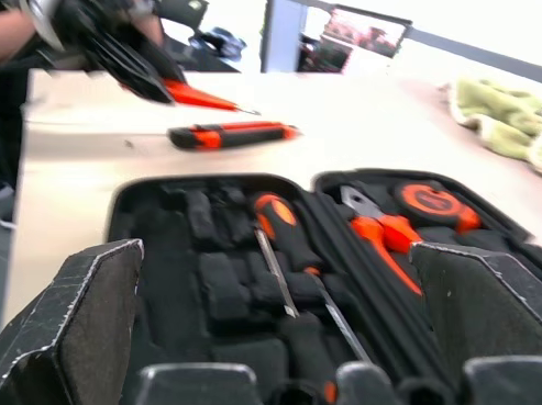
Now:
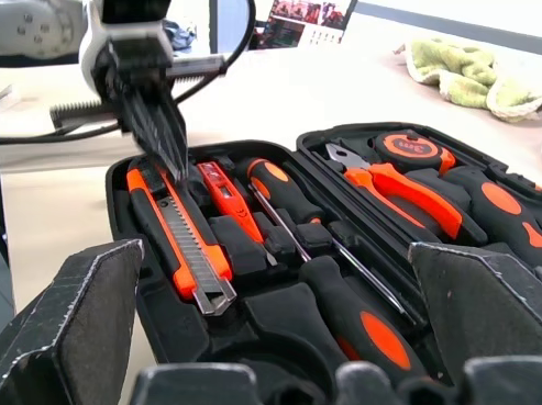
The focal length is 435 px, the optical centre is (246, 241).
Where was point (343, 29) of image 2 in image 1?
[391, 56]
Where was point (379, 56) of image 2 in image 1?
[422, 90]
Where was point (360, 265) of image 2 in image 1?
[345, 325]
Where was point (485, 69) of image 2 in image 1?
[531, 118]
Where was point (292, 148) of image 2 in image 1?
[306, 187]
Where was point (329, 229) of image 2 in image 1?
[323, 282]
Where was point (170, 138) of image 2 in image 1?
moved
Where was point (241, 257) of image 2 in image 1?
[224, 301]
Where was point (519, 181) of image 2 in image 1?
[539, 254]
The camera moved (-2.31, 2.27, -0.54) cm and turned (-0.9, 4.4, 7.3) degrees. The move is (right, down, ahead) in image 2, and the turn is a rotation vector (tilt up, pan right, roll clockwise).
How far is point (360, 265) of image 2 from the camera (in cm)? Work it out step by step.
Same point in image 1: (345, 325)
Lens distortion: small
With the camera's turn undone = (345, 325) rotated by (0.9, -4.4, -7.3) degrees = (319, 306)
Disparity in x = 319 − 360 = -41 px
Pixels from centre = 319 − 246 = 73 px
Depth = (focal length × move right − pixels from centre × move ahead) / disparity = (435 × (-2.31) − 73 × (-0.54)) / (-41) = (-1004.85 − (-39.42)) / (-41) = -965.43 / (-41) = 23.5 cm
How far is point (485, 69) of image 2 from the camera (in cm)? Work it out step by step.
Same point in image 1: (531, 118)
Lens distortion: small
With the camera's turn undone = (531, 118) rotated by (0.9, -4.4, -7.3) degrees = (470, 84)
Disparity in x = 470 − 485 = -15 px
Pixels from centre = 470 − 246 = 224 px
Depth = (focal length × move right − pixels from centre × move ahead) / disparity = (435 × (-2.31) − 224 × (-0.54)) / (-15) = (-1004.85 − (-120.96)) / (-15) = -883.89 / (-15) = 58.9 cm
